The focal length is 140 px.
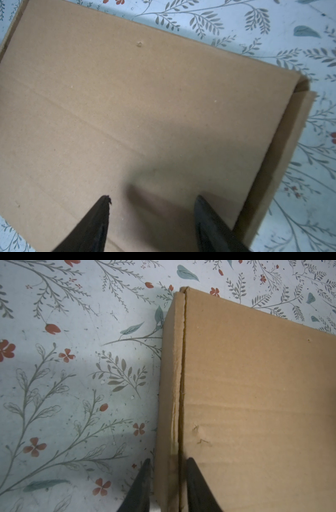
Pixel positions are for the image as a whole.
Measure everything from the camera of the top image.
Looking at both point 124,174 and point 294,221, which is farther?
point 294,221

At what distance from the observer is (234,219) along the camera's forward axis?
3.77 inches

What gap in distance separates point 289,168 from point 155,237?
13.2cm

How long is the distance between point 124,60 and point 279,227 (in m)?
0.195

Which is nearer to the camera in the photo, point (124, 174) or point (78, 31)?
point (124, 174)

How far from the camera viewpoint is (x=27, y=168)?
0.115 m

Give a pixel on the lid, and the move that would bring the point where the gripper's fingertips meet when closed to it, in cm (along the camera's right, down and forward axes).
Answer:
(131, 109), offset (-1.7, -6.1, 1.8)

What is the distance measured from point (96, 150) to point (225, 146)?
98 mm

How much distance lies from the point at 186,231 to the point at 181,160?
0.142ft

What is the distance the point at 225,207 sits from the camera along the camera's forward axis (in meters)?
0.097

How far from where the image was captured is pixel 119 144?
0.361 ft

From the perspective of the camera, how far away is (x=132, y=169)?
10.6cm

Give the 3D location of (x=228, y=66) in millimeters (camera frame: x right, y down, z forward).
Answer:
(44, -41, 109)

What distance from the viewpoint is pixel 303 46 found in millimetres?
153

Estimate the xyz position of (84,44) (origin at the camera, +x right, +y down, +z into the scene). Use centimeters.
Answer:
(-8.0, -7.3, 12.5)

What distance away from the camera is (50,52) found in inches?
5.06

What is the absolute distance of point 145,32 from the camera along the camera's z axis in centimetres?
11.8
